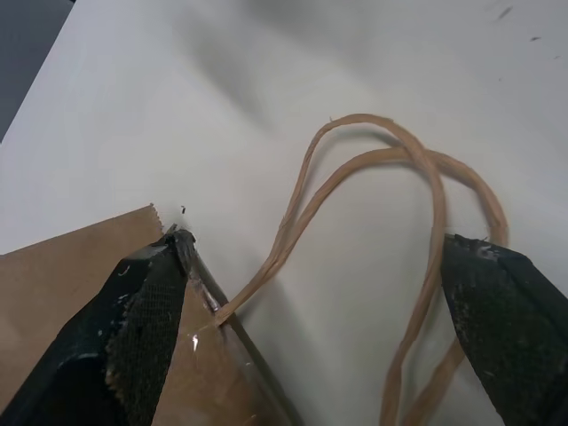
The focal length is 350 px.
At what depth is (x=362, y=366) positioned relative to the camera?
101mm

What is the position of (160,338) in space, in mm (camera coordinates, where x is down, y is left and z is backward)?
(27, 27, -76)

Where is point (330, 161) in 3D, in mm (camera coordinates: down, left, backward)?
(-19, -16, -125)

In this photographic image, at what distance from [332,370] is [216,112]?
5.01 inches

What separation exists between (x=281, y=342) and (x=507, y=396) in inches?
2.69

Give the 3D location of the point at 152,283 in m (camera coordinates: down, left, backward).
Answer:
(0.015, 0.028, -0.074)

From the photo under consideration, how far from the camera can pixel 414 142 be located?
10.5 cm

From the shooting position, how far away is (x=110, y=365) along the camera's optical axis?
5.8cm

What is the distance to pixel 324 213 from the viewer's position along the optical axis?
12.2 centimetres

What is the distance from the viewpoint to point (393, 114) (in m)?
0.11

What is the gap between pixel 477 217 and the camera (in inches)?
3.73

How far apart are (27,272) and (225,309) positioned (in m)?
0.09

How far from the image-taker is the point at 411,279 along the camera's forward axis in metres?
0.10

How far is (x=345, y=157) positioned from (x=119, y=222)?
0.324 ft

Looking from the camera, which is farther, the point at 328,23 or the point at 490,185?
the point at 328,23

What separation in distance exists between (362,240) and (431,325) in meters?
0.03

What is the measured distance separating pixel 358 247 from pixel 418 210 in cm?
2.1

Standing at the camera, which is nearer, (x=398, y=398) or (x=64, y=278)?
(x=398, y=398)

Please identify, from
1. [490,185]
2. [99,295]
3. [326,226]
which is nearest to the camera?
[99,295]

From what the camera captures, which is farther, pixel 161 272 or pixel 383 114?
pixel 383 114

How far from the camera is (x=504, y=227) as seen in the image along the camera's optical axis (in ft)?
0.30

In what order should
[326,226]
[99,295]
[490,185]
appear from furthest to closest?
1. [326,226]
2. [490,185]
3. [99,295]

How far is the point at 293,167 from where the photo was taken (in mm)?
130
